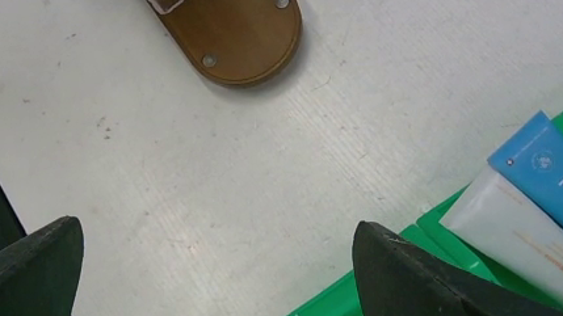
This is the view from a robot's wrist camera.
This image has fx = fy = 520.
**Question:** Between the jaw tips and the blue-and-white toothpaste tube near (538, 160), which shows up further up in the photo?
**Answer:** the blue-and-white toothpaste tube near (538, 160)

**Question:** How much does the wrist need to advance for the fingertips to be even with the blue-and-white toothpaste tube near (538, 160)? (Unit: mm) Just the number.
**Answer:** 128

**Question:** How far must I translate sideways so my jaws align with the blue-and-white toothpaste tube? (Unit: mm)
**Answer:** 198 right

